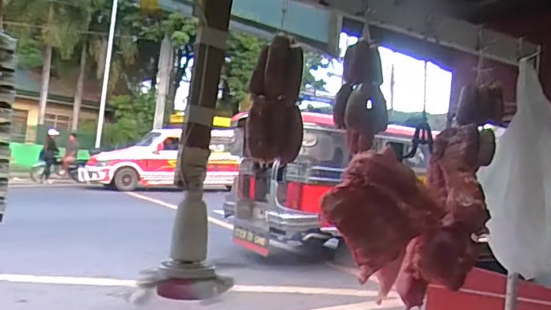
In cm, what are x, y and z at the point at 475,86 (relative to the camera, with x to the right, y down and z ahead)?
(40.2, -13.8, 106.3)

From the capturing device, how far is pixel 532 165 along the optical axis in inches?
44.95

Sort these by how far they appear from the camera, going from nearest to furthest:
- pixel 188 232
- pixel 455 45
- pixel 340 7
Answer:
pixel 188 232
pixel 340 7
pixel 455 45

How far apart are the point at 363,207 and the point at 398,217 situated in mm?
62

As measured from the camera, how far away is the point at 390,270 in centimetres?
97.0

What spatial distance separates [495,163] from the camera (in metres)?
1.170

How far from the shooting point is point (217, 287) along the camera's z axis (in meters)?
0.735

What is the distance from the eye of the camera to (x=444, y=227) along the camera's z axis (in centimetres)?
95.9

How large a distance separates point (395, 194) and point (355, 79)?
21.1 cm

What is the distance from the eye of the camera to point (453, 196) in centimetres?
94.1

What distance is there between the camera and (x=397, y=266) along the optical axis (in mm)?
985

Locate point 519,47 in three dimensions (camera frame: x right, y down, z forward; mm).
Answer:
(524, -230, 1132)

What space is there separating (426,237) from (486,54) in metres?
0.398

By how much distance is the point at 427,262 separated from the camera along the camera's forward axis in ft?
3.163

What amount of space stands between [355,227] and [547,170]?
506 mm

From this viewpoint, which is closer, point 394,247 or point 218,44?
point 218,44

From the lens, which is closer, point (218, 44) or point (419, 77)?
point (218, 44)

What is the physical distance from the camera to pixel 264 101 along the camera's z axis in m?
0.771

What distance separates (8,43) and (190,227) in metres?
0.333

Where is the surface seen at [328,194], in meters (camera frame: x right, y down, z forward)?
(0.094, 0.070, 0.938)

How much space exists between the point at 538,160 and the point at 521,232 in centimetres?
16.1

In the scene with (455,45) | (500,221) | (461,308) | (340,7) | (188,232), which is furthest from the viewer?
(461,308)

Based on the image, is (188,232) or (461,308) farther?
(461,308)
